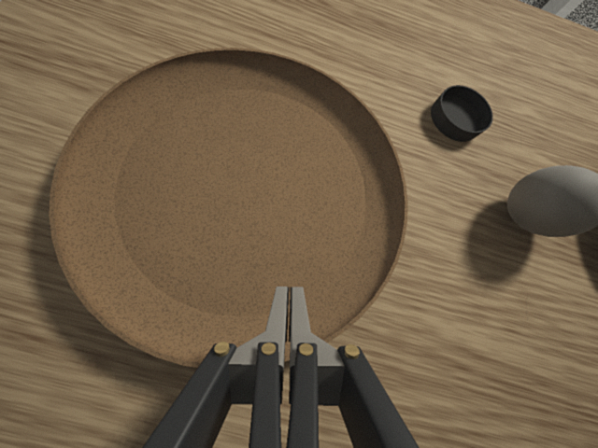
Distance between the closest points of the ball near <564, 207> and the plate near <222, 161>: 9.4 cm
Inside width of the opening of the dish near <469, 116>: 5.2 cm
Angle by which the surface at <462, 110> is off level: 0 degrees
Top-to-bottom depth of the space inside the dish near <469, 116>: 1.2 cm
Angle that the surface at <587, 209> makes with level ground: 38 degrees
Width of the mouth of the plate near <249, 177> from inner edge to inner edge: 23.4 cm
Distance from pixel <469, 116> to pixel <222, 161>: 24.5 cm
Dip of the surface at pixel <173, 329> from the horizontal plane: 22 degrees
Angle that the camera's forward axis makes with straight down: 18 degrees
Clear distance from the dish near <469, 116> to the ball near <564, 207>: 5.3 cm
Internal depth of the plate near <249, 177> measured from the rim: 1.5 cm
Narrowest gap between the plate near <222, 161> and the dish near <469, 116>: 7.1 cm
